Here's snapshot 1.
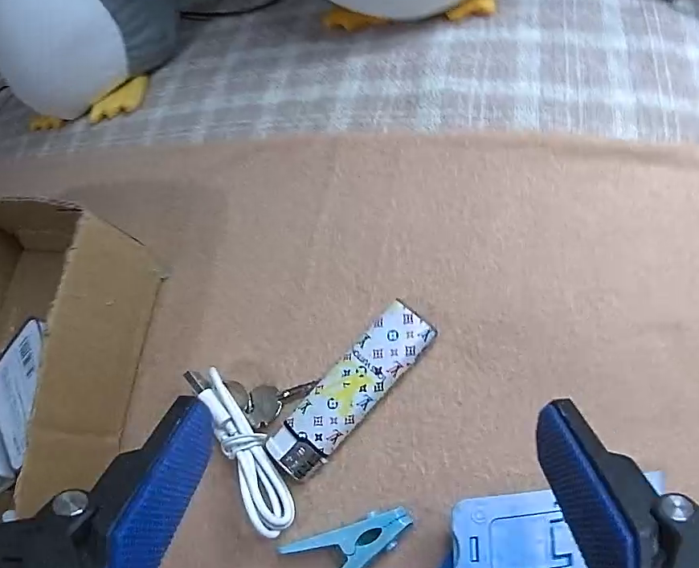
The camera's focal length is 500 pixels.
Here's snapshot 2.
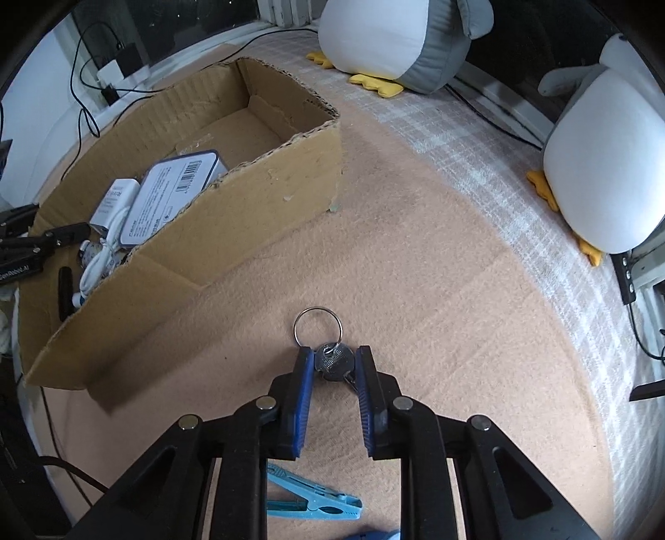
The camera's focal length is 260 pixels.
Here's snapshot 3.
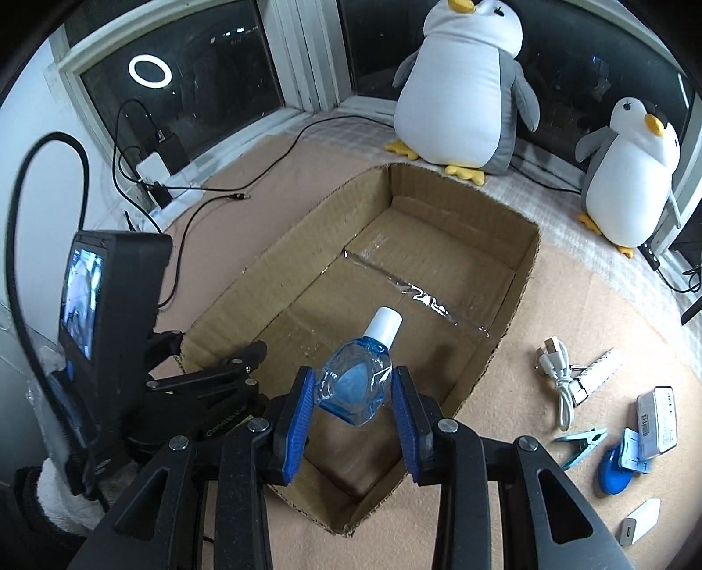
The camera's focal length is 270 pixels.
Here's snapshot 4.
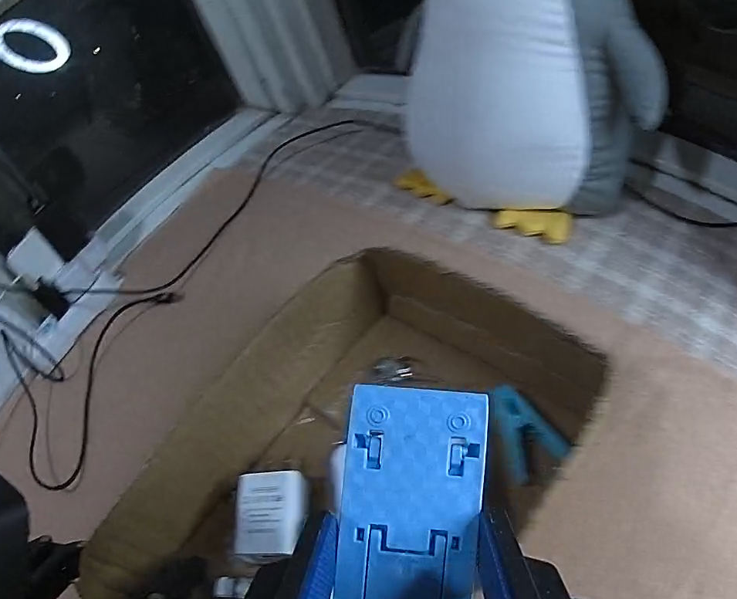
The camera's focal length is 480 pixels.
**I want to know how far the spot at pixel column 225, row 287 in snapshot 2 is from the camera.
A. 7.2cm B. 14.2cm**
B

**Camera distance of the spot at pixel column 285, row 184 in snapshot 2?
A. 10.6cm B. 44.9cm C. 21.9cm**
A

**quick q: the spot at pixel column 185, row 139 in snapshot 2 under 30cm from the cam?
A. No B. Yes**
B

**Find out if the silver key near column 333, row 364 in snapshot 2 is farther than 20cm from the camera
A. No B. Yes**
A

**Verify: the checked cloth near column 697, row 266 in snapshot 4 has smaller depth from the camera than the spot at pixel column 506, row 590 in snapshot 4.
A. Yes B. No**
B

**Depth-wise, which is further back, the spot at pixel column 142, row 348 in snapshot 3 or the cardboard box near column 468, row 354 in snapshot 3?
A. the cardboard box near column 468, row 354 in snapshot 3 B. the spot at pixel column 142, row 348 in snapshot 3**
A

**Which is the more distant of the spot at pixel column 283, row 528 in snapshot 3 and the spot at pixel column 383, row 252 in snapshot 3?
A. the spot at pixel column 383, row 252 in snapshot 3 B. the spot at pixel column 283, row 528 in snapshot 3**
A

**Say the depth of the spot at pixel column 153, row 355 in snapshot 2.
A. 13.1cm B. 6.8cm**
A

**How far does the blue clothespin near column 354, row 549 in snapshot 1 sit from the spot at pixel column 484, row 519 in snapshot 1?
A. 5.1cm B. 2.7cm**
A

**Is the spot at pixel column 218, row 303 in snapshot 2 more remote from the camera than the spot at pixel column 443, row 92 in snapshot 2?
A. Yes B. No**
B

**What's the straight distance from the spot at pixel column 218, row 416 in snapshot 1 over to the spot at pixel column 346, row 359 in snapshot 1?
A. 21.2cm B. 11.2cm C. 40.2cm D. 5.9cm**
D

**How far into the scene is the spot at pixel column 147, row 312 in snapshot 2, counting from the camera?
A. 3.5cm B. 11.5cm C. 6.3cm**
B

